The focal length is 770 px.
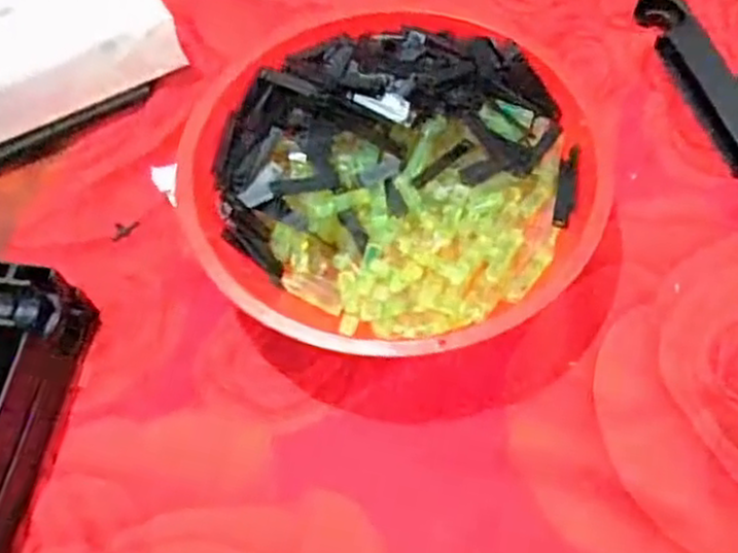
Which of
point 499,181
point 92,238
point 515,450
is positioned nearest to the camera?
point 515,450

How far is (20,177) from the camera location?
1.847ft

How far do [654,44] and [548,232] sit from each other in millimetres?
214

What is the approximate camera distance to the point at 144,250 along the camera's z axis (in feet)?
1.701

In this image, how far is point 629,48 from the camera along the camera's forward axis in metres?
0.566

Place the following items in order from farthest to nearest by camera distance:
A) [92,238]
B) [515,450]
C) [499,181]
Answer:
1. [92,238]
2. [499,181]
3. [515,450]

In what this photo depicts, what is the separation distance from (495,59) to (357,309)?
0.606 feet

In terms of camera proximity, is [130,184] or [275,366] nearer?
[275,366]

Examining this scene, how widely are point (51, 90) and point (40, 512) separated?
281 mm

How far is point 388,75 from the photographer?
0.485m

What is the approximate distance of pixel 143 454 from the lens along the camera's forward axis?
17.94 inches

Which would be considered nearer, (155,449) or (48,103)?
(155,449)

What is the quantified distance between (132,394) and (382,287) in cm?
16.2

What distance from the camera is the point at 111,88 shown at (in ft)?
1.829

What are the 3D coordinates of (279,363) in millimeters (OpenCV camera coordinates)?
(-53, 52, 472)

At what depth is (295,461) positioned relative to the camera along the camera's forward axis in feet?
1.468

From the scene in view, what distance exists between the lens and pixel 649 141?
530 mm

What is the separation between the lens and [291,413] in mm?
458

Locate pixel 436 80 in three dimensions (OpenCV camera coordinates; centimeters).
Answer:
(4.3, -12.4, 48.3)

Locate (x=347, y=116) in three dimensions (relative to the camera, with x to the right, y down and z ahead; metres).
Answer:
(-0.013, -0.100, 0.483)

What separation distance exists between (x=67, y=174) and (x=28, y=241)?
0.184 feet

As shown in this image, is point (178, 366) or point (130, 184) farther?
point (130, 184)

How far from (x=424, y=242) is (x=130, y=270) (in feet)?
0.629
